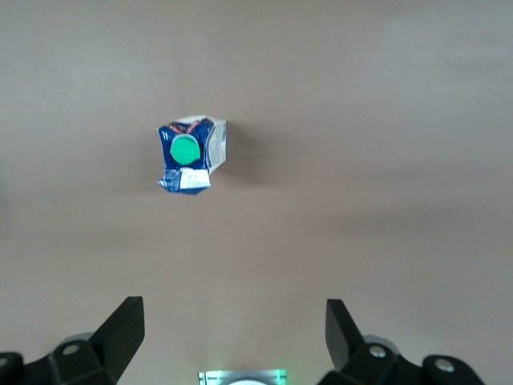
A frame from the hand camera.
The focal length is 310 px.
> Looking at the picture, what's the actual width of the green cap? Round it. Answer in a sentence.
Edge to edge, the green cap spans 3 cm.
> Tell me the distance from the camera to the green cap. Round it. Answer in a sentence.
Measured from the camera, the green cap is 36 cm away.
